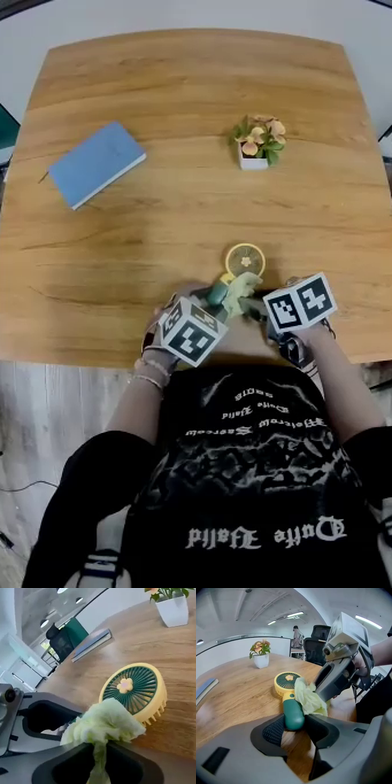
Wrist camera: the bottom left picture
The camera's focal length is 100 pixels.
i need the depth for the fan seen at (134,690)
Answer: 0.115 meters
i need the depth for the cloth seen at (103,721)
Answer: 0.102 meters
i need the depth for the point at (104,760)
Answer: 0.092 meters
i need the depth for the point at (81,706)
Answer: 0.208 meters
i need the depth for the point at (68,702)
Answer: 0.168 meters
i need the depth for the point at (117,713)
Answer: 0.095 meters
